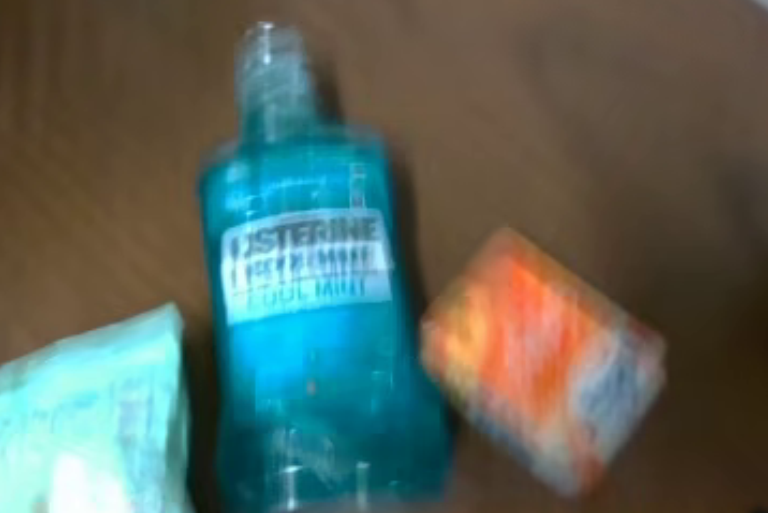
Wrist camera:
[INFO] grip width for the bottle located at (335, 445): 7 cm
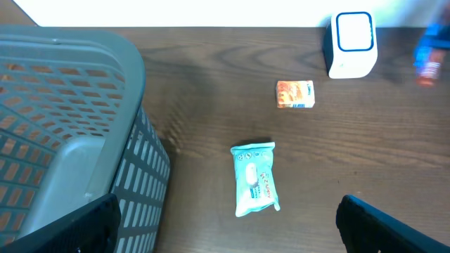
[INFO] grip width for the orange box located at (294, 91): 7 cm
